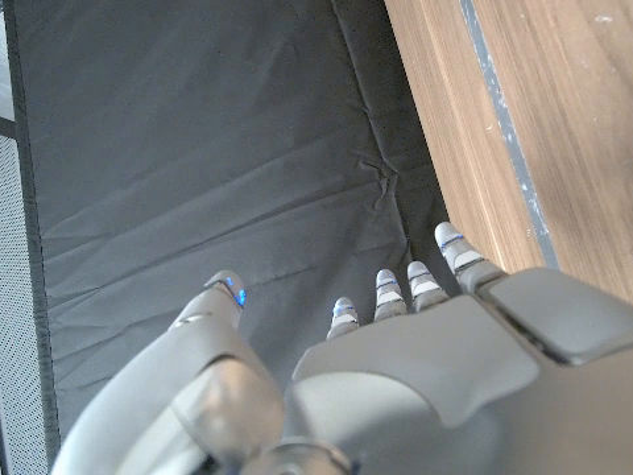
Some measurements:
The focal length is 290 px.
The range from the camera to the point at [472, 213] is 35.9 centimeters.
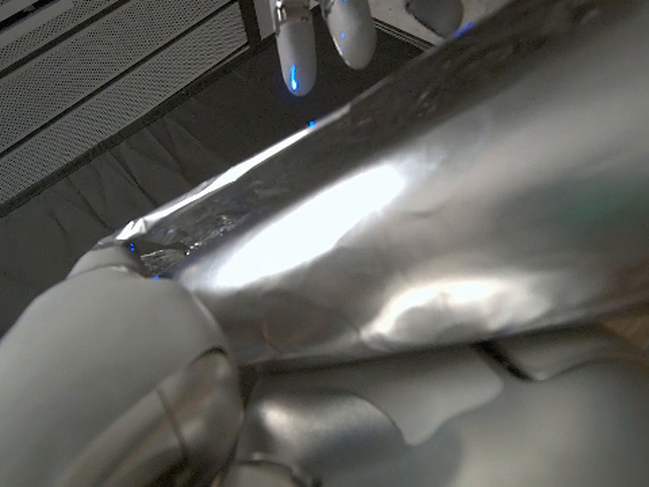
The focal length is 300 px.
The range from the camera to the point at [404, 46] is 82.5 centimeters.
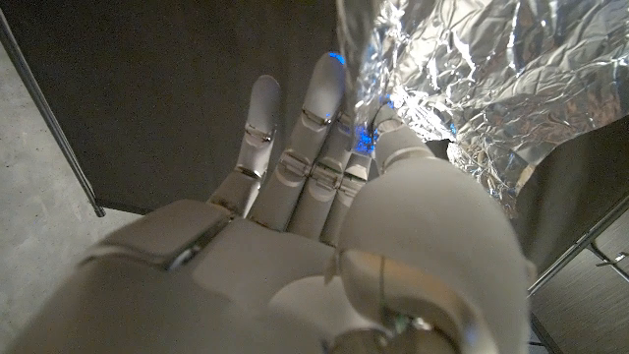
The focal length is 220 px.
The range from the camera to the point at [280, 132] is 53.0 centimeters.
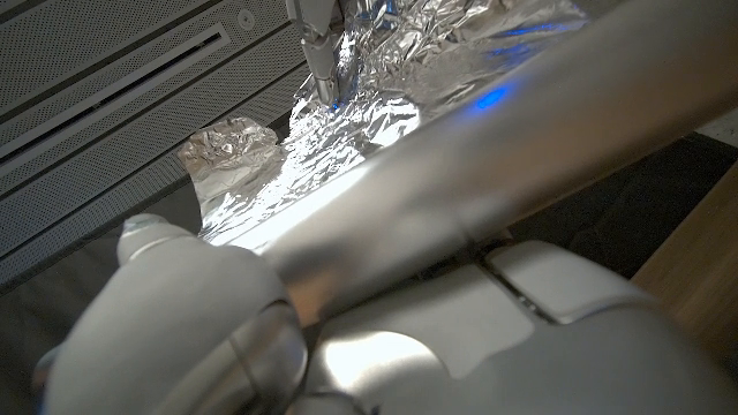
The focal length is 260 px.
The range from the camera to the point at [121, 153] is 125.7 centimeters.
